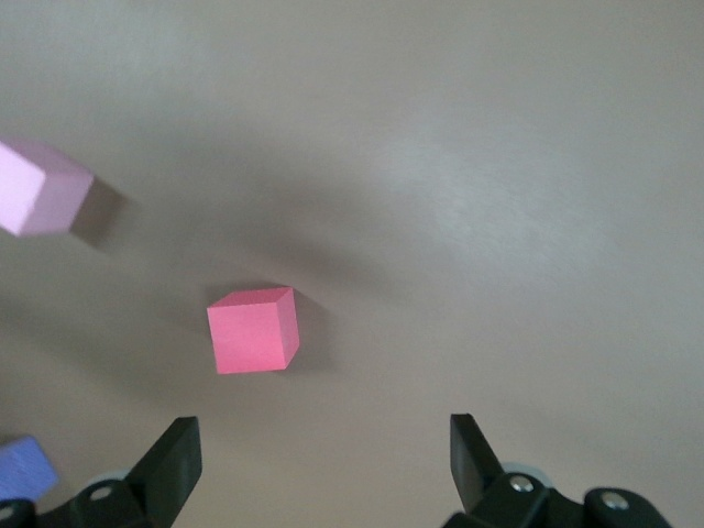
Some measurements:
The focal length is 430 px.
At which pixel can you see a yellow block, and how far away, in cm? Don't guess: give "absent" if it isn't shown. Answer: absent
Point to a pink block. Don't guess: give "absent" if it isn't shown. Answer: [43, 187]
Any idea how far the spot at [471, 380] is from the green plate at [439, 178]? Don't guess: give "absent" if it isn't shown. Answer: absent
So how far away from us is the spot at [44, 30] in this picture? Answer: 38.1 centimetres
